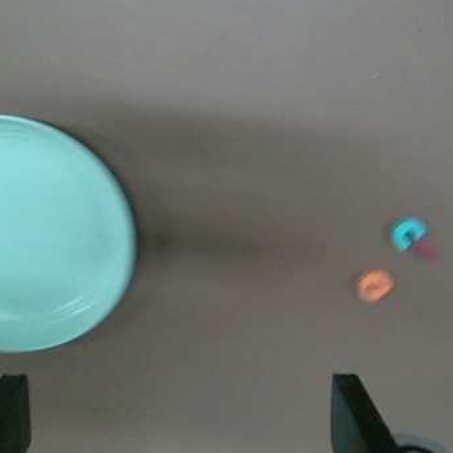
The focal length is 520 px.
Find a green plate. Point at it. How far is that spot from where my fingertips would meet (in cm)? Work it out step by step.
Where the fingertips would meet: pixel (181, 385), depth: about 16.4 cm
Green plate: pixel (4, 231), depth: about 41.8 cm
Ahead = object depth - fingertip depth = 41.8 - 16.4 = 25.4 cm
Right of the fingertips: about -16.0 cm
Down from the fingertips: about -2.9 cm
Straight-line distance = sqrt(ahead^2 + right^2 + down^2) = sqrt(25.4^2 + (-16.0)^2 + (-2.9)^2) = 30.2 cm
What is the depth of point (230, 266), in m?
0.44
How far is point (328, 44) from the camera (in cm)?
39.0
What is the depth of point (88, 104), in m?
0.40
